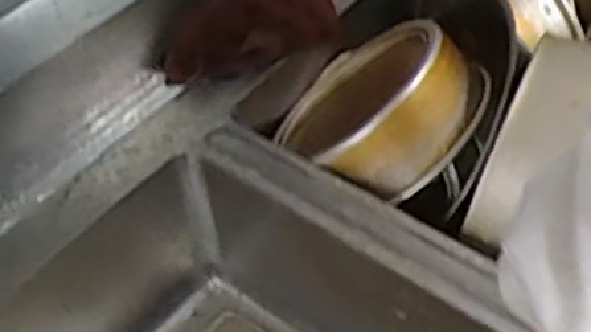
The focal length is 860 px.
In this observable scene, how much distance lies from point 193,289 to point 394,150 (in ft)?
0.900

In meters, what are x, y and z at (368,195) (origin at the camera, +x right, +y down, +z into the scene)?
(0.059, 0.023, 0.693)

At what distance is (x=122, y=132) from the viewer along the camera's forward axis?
0.758m

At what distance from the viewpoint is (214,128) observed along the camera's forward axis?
0.757 metres

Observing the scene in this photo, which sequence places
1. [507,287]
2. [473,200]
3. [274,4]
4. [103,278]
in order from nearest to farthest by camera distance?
[507,287] → [473,200] → [103,278] → [274,4]

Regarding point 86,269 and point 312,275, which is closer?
point 86,269

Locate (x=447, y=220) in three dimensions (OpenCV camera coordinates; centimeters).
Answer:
(12.2, 4.3, 68.8)

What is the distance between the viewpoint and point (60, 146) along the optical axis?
74.6 centimetres

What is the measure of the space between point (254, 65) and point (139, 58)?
0.105 m

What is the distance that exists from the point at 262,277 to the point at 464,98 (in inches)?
10.86

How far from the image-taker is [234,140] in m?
0.745

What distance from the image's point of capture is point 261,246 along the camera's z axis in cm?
85.7

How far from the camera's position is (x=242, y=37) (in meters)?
0.821

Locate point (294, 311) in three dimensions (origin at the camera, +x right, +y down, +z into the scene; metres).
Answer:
(-0.001, 0.143, 0.848)

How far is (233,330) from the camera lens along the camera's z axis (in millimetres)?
842

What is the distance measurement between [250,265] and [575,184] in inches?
20.79

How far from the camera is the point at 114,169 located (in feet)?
2.416

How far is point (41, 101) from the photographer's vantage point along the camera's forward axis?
729 mm

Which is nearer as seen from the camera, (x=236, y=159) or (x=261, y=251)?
(x=236, y=159)

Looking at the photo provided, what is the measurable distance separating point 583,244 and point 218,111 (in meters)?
0.478

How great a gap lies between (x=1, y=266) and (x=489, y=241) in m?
0.379

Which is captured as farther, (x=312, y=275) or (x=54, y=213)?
(x=312, y=275)

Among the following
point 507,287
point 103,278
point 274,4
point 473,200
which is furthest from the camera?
point 274,4
